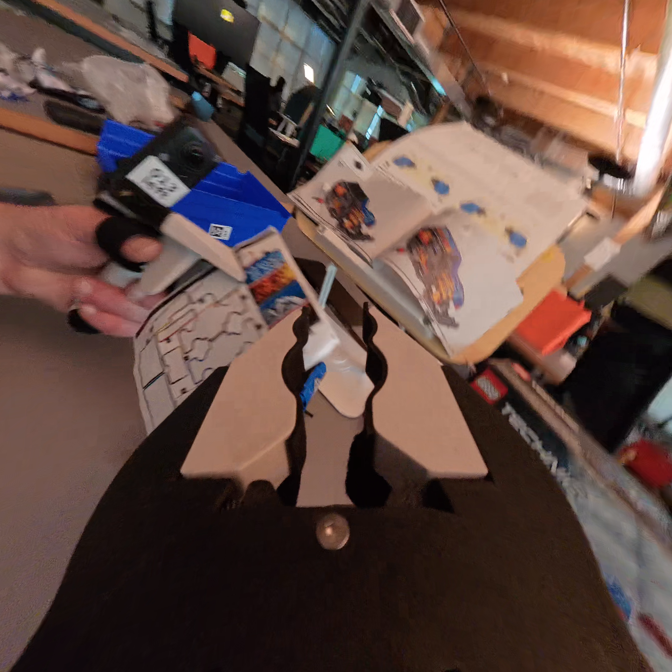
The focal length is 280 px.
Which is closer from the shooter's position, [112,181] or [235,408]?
[235,408]

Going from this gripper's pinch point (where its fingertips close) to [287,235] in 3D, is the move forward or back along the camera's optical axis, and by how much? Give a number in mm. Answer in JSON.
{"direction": "forward", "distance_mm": 650}

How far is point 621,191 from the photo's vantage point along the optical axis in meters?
4.736

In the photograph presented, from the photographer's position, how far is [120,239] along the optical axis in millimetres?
189

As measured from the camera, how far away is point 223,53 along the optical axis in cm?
481.8

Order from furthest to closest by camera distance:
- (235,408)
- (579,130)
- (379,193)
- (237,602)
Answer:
(579,130) > (379,193) > (235,408) > (237,602)

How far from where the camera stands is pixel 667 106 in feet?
8.782

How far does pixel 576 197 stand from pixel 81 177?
83.6cm

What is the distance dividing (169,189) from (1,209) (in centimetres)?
11.4

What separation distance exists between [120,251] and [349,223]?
275 millimetres

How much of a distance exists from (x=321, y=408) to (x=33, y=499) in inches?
10.88

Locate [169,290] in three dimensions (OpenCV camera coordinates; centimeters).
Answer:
(-13.6, -3.7, 23.1)

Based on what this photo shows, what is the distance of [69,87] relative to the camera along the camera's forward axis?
632 millimetres

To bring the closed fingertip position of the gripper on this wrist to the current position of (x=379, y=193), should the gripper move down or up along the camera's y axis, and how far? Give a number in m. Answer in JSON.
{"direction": "up", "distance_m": 0.192}

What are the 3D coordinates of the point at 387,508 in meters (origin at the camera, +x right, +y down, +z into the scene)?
(0.010, 0.032, 0.053)

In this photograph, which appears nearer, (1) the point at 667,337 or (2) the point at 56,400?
(2) the point at 56,400

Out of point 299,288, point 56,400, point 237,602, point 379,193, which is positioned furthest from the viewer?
point 379,193

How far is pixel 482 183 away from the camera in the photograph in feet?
1.406

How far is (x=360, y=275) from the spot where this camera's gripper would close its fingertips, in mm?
233

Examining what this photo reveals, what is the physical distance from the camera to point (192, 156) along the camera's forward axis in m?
0.255

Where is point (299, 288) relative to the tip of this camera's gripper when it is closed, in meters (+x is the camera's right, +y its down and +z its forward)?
(-0.024, -0.016, 0.029)

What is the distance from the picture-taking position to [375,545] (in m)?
0.048

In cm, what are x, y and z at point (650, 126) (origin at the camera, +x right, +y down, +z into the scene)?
(333.3, -221.7, 298.8)

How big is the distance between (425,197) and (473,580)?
0.423m

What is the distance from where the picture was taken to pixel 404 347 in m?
0.102

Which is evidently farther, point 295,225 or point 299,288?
point 295,225
